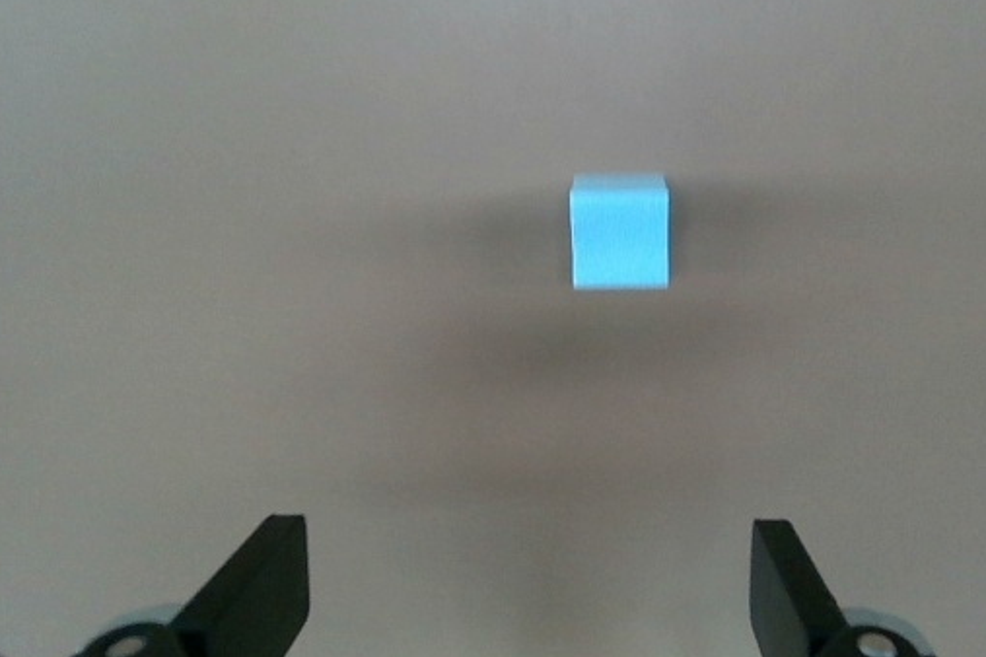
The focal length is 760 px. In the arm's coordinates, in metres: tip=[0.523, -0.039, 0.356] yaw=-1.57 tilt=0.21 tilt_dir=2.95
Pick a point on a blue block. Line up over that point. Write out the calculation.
Blue block: at (619, 210)
Spot straight below the gripper: (583, 204)
Gap right in the image ≈ 0.022 m
Gap up in the image ≈ -0.003 m
Image right, in the arm's axes = (cos(yaw), sin(yaw)) = (cos(-1.57), sin(-1.57)) = (0.001, -1.000)
Image up, in the arm's axes = (-sin(yaw), cos(yaw)) = (1.000, 0.001)
Move = gap right * image right + gap up * image up = 0.022 * (0.001, -1.000) + (-0.003) * (1.000, 0.001) = (-0.003, -0.022) m
New position = tip + move = (0.523, -0.039) + (-0.003, -0.022) = (0.520, -0.061) m
Distance to move = sqrt((-0.003)^2 + (-0.022)^2) = 0.022 m
Already lined up (within 0.02 m)? 0.022 >= 0.02, so no
